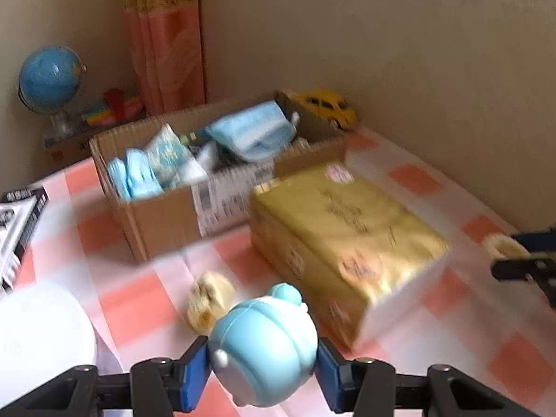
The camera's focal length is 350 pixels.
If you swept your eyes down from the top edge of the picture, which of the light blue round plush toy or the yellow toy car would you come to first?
the yellow toy car
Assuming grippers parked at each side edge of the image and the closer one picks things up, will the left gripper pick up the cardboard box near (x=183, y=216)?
yes
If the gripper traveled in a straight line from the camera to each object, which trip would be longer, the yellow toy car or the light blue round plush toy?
the yellow toy car
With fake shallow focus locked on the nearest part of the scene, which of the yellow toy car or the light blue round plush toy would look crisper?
the light blue round plush toy
